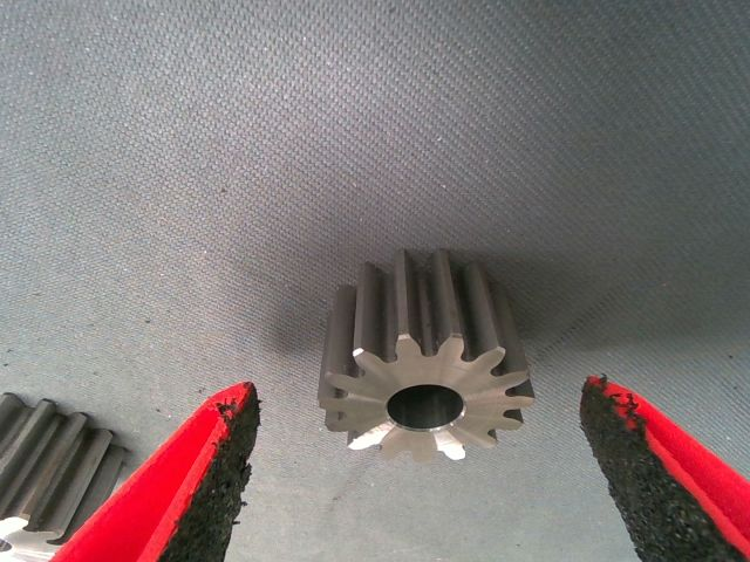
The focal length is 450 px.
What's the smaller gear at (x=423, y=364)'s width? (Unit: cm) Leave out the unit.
3.7
